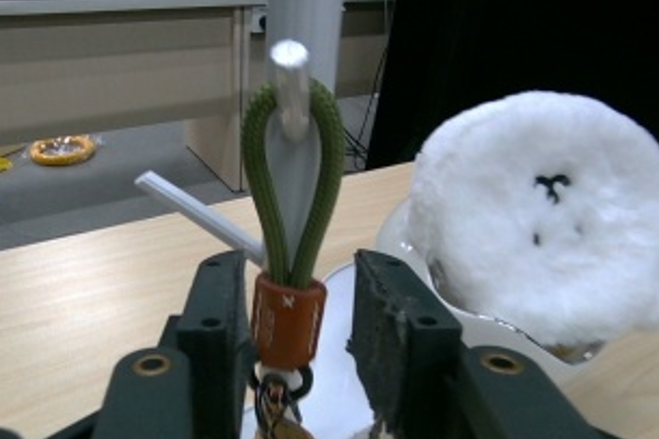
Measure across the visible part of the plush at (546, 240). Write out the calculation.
True size ≈ 12.6 cm
Edges: (546, 91), (546, 344)
Size in pixels = 344 - 91 = 253 px
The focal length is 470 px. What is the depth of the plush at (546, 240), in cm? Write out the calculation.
Depth = focal length × true size / size in pixels = 470 × 12.6 / 253 = 23.4 cm
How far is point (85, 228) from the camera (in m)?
1.669
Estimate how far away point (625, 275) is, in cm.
23.6
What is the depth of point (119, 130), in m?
2.443
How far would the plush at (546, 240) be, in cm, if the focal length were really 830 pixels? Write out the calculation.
Depth = focal length × true size / size in pixels = 830 × 12.6 / 253 = 41.3 cm
